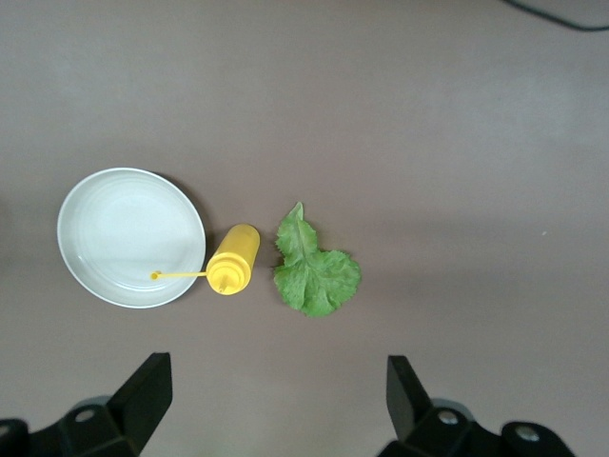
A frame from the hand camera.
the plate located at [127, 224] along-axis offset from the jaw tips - 0.359 m
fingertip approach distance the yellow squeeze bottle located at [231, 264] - 0.222 m
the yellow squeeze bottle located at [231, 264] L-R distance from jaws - Left: 0.065 m
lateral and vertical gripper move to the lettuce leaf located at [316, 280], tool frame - Right: 0.028 m / down: 0.055 m
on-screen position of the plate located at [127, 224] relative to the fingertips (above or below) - Above
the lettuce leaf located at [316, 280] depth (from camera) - 0.533 m
